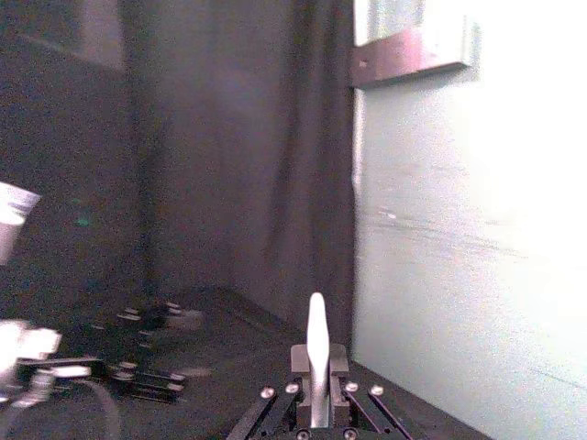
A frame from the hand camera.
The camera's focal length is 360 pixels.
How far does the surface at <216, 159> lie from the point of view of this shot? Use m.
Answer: 0.787 m, roughly.
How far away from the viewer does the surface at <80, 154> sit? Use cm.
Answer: Depth: 66.4 cm.
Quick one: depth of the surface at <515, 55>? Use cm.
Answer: Approximately 59.2 cm.
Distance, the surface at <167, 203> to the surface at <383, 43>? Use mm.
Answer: It's about 562 mm.
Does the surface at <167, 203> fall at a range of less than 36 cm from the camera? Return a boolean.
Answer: False
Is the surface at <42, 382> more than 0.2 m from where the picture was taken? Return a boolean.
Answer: True
